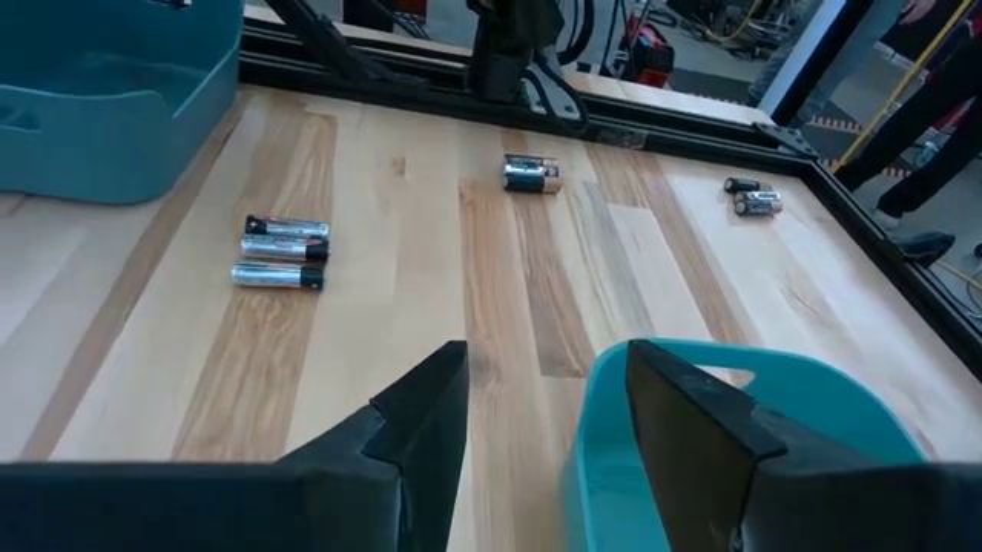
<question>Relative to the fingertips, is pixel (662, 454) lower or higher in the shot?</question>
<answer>Pixel (662, 454) is lower in the shot.</answer>
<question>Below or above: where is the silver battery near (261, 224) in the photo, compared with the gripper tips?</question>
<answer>The silver battery near (261, 224) appears above the gripper tips in the photo.</answer>
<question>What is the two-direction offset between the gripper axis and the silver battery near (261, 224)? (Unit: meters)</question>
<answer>The gripper should go 0.156m to the left and 0.020m down.</answer>
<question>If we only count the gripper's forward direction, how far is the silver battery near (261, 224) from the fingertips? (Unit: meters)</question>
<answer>It's 0.201m.</answer>
